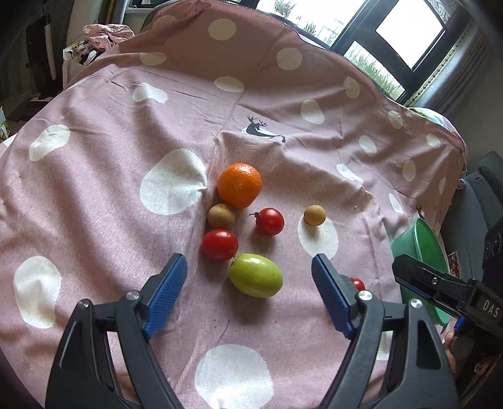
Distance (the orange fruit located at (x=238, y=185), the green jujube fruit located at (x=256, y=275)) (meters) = 0.081
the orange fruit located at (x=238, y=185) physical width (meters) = 0.041
